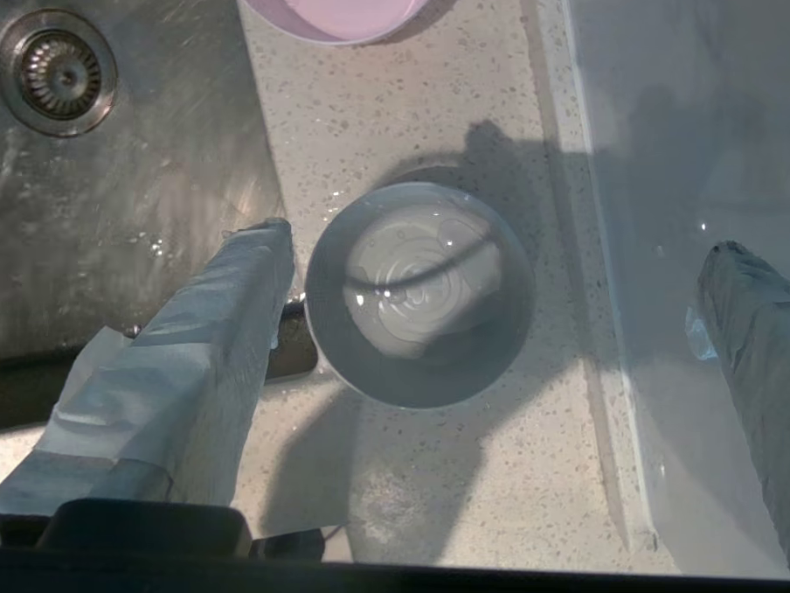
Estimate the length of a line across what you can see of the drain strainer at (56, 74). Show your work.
Physical size ≈ 11.8 cm
Edges: (56, 10), (56, 136)
Size in the image = 136 - 10 = 126 px
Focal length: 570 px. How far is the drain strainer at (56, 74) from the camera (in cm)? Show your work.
Distance from the camera = focal length · physical size / size in the image = 570 · 11.8 / 126 = 53.4 cm
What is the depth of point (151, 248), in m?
0.563
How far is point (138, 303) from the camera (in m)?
0.569
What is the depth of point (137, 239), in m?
0.563
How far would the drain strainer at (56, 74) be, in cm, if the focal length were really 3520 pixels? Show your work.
Distance from the camera = focal length · physical size / size in the image = 3520 · 11.8 / 126 = 329.7 cm
